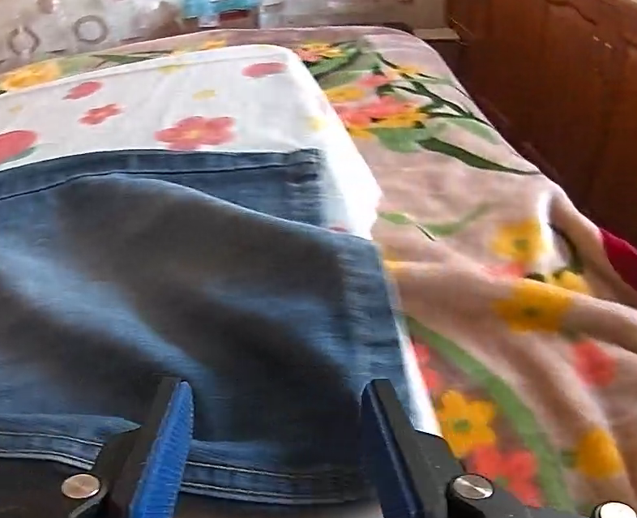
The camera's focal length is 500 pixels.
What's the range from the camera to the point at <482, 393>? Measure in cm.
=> about 40.3 centimeters
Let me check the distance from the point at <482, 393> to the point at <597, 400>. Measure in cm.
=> about 10.9 centimeters
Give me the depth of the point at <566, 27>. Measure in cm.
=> about 117.8 centimeters
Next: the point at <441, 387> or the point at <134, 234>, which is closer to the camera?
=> the point at <134, 234>
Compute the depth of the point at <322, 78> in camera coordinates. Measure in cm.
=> about 105.2 centimeters
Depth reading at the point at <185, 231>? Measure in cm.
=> about 21.0 centimeters
